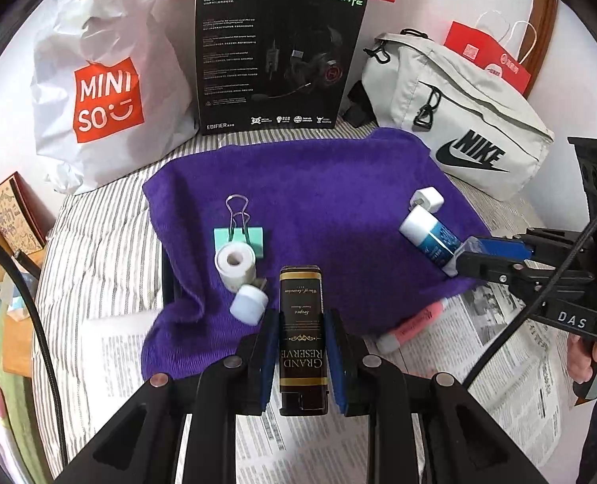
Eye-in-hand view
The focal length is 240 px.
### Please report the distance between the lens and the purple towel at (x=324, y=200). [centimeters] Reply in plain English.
That's 25.7cm.

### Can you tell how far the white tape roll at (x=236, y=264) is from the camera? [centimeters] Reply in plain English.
It's 17.4cm away.

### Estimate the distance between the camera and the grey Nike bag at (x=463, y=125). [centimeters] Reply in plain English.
I'd say 26.6cm.

